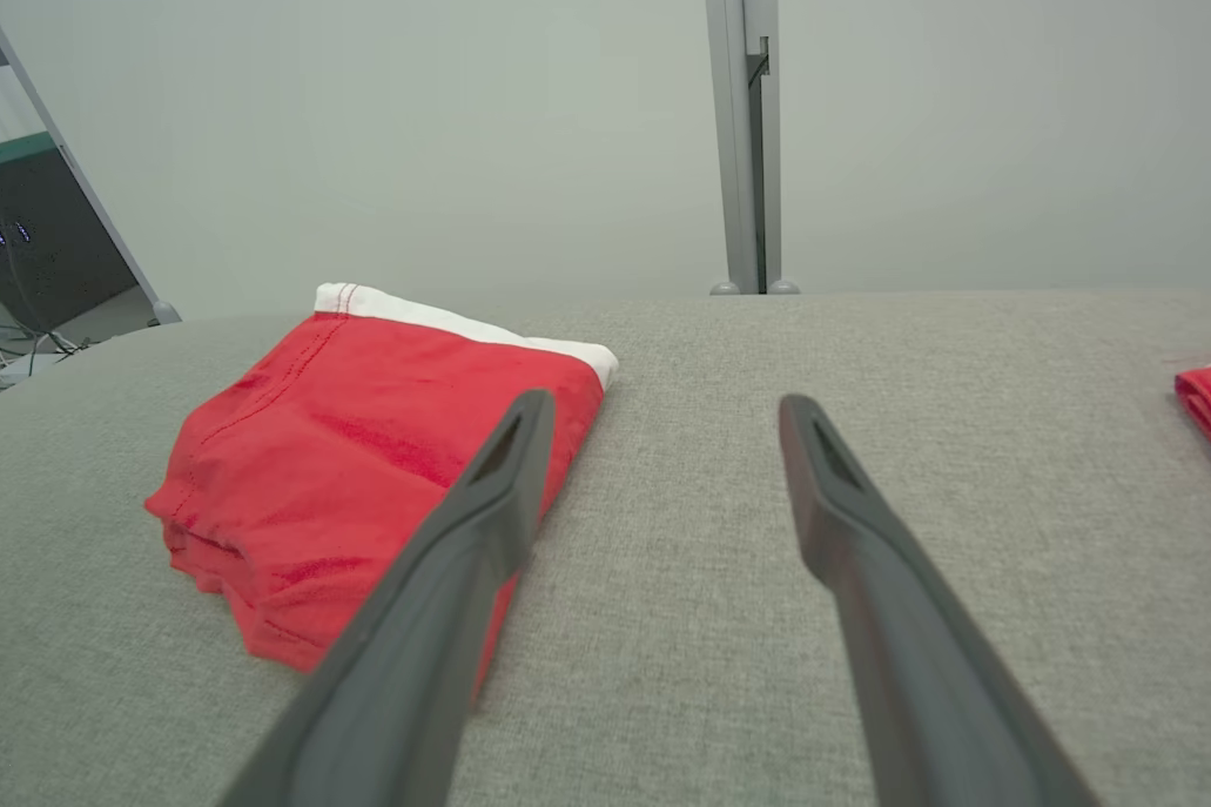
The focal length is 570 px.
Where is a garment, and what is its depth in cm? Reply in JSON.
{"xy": [323, 452], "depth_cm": 20.2}
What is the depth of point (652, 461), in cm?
24.8
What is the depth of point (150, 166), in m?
0.800
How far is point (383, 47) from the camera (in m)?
0.636
